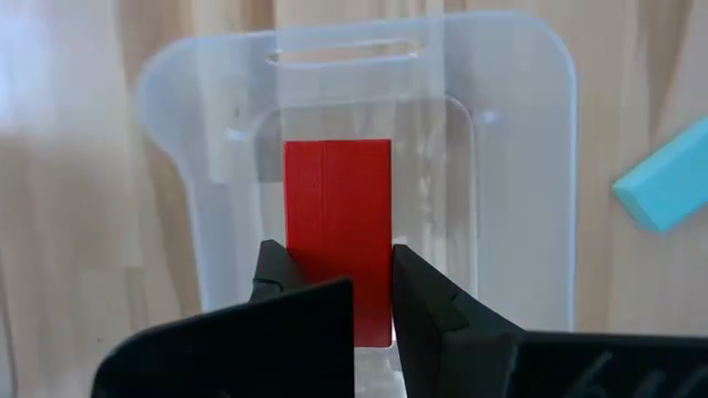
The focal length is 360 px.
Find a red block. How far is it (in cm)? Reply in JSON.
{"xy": [337, 170], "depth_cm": 9.5}
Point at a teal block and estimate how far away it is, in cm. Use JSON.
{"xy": [659, 191], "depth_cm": 17.3}
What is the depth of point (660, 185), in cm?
17.3
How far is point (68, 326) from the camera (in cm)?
21.5
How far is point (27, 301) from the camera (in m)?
0.214
